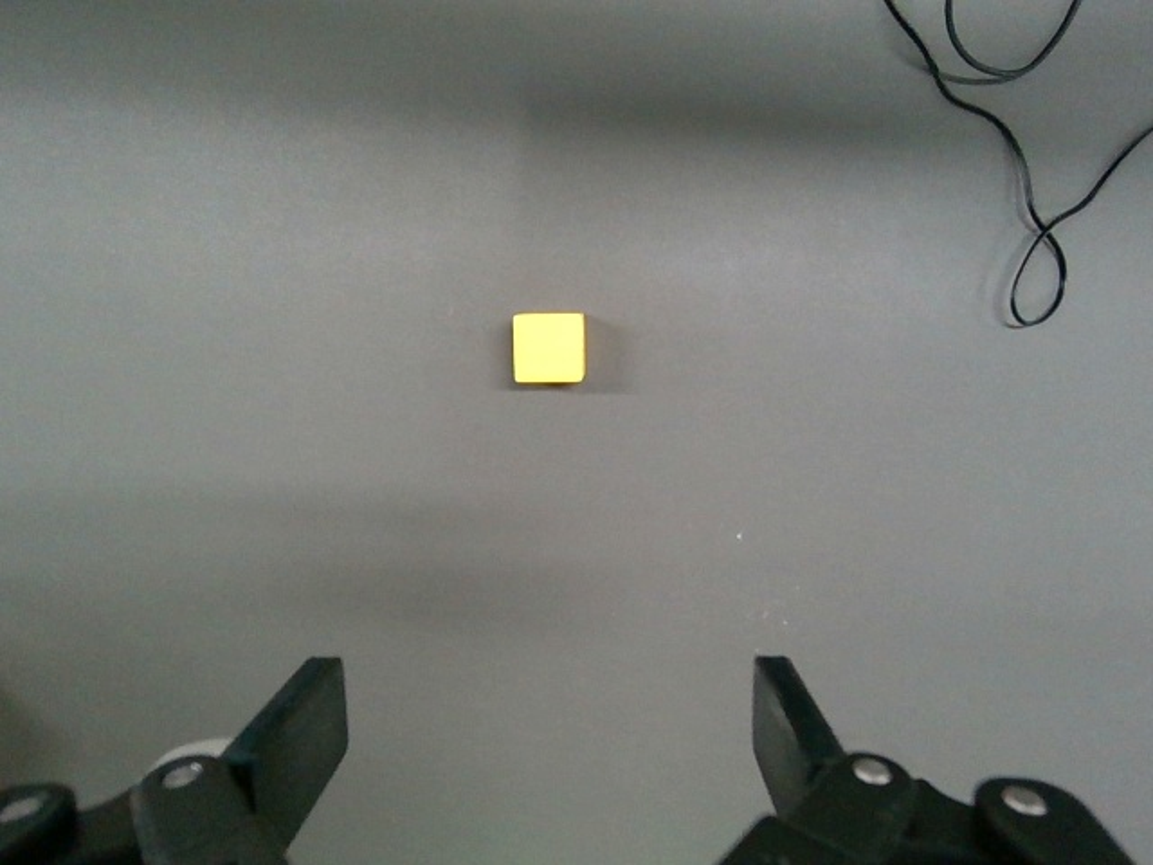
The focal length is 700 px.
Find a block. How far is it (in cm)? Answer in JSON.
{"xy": [546, 337], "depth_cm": 50.7}
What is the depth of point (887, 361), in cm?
54.9
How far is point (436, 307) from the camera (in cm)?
55.9
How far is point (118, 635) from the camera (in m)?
0.621
